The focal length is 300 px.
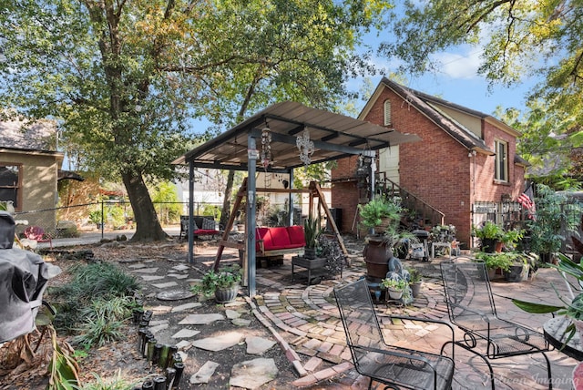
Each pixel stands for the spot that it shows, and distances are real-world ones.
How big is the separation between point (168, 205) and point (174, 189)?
1.35 m

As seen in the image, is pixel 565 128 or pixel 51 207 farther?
pixel 565 128

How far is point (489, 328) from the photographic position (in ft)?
8.55

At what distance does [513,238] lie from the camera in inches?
270

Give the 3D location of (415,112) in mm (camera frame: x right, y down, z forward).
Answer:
(5196, -3445, 12406)

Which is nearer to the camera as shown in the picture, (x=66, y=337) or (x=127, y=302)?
(x=66, y=337)

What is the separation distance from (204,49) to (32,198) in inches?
352

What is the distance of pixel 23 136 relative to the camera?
1223cm

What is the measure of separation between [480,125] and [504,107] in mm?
14866

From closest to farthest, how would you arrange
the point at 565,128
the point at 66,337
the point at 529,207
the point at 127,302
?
the point at 66,337 < the point at 127,302 < the point at 529,207 < the point at 565,128

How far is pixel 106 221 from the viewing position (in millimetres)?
17547

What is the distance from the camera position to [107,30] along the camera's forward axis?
31.7 feet

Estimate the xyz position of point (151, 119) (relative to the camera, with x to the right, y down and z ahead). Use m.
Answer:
(-4.71, -2.53, 10.00)

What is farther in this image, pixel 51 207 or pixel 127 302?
pixel 51 207

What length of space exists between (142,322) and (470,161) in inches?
429

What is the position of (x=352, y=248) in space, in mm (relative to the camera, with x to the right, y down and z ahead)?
(2160, 1900, 10586)

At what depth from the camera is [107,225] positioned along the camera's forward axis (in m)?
17.5

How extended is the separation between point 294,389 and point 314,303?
7.15 ft

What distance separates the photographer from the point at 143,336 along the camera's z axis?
304 cm

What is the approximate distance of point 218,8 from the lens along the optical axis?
1042cm

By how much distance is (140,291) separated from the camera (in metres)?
5.02

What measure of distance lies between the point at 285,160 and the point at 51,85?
716 cm

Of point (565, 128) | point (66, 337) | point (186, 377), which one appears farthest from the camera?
point (565, 128)
